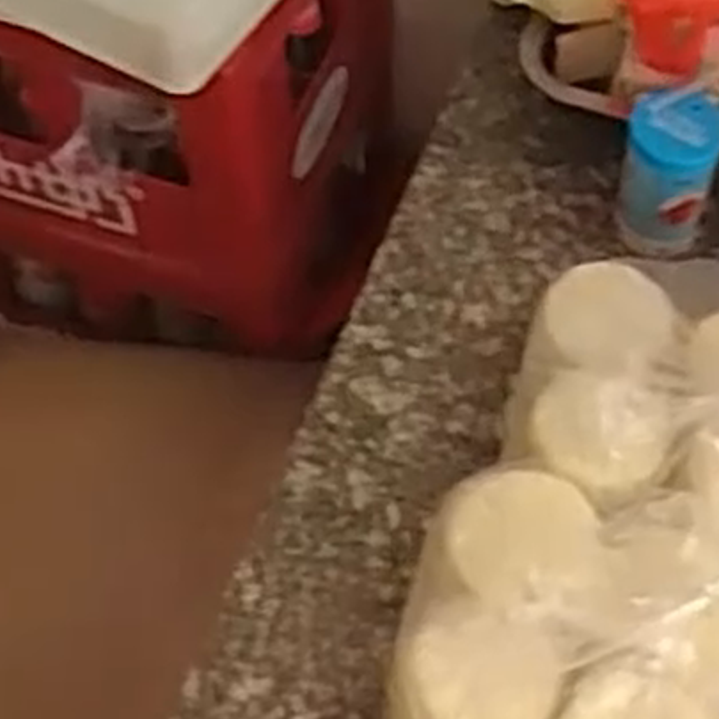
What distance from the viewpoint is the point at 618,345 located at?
0.626 metres

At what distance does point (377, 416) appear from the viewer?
0.695 metres

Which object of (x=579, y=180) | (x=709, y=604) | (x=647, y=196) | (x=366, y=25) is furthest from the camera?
(x=366, y=25)

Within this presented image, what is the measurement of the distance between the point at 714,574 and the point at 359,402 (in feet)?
0.732

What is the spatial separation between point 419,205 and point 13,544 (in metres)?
0.447

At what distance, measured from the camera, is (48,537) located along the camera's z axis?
3.352 ft

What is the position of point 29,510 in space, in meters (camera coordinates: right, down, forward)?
(-0.241, 0.109, 1.034)

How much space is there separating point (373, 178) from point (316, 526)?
50.9cm

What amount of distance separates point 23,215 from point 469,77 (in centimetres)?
41.3

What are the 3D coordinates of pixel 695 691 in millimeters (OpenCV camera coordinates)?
(133, 131, 536)

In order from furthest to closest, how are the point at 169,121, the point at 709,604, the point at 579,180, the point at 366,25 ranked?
the point at 366,25
the point at 169,121
the point at 579,180
the point at 709,604

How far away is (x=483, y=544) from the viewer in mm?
575

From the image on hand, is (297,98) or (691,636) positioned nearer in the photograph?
(691,636)

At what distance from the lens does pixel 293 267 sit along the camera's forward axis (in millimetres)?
1074

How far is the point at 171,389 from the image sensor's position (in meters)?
1.064

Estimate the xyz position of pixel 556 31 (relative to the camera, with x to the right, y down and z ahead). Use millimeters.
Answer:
(112, -188, 753)

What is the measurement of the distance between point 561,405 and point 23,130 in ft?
1.700

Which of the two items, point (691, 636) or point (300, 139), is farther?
point (300, 139)

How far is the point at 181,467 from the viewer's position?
102.2 centimetres

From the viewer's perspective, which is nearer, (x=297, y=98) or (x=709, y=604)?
(x=709, y=604)

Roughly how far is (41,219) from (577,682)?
65.0cm

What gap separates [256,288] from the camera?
1.075 metres

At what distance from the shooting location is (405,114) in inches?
45.03
